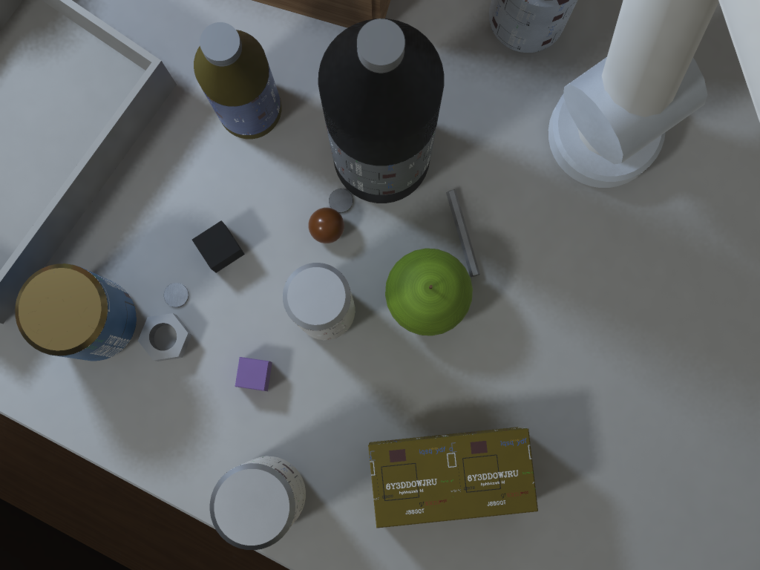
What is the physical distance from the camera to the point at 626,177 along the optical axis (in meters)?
0.947

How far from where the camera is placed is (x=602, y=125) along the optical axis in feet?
2.748

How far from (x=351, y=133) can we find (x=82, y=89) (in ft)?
1.170

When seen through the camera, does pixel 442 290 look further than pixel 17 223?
No

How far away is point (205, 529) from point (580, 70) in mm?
954

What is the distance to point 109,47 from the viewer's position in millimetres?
992

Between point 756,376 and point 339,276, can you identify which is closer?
point 339,276

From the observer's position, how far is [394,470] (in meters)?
0.881

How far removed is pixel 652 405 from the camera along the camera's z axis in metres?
0.957

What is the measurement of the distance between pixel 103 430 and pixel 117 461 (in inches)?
1.17

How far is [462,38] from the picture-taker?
995 millimetres

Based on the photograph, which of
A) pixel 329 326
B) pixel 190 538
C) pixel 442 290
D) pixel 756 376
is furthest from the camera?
pixel 190 538

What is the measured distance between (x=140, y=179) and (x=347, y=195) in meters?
0.189

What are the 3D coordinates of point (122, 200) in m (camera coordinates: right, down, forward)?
(-0.233, -0.077, 0.979)

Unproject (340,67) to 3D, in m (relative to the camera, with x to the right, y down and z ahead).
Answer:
(-0.026, -0.145, 0.720)

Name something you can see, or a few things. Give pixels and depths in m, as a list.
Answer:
- bottle [381, 107]: 0.719 m

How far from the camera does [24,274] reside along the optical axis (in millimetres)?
940

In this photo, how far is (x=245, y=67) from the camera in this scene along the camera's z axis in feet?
2.746
